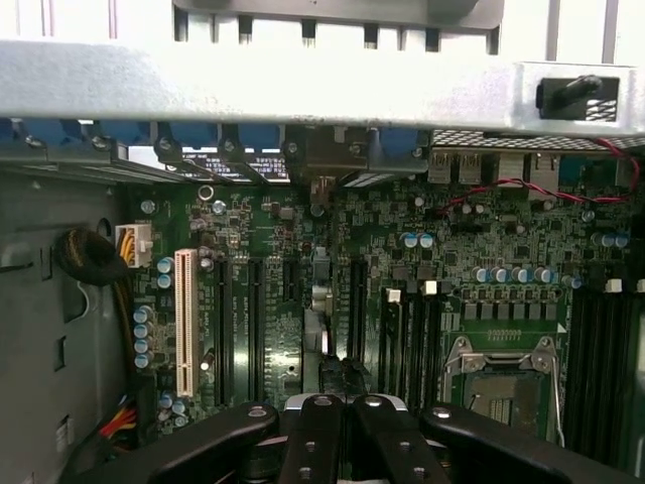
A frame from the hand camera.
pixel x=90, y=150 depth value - 12.6 cm.
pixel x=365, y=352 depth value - 24.6 cm.
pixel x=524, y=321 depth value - 25.2 cm.
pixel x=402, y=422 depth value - 9.6 cm.
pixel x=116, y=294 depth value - 22.7 cm.
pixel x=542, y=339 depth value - 25.4 cm.
